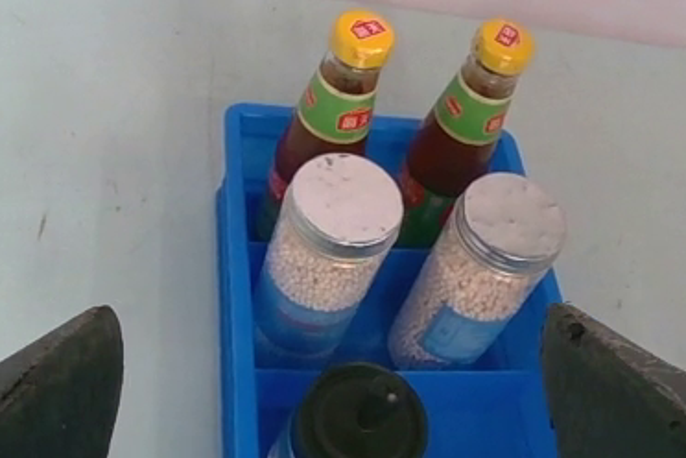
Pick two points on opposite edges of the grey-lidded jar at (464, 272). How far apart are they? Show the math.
Actual span ≈ 5.4 cm
Endpoints: (431, 253), (518, 305)
Span in pixels = sqrt((518 - 431)^2 + (305 - 253)^2) = 101 px
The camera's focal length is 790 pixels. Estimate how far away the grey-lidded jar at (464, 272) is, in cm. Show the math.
Distance = focal length * actual span / span in pixels = 790 * 5.4 / 101 = 42.2 cm
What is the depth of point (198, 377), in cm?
48.2
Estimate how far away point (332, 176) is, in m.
0.394
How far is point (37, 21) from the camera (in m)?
0.615
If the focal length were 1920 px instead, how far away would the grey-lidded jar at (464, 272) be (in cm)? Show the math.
Distance = focal length * actual span / span in pixels = 1920 * 5.4 / 101 = 102.7 cm
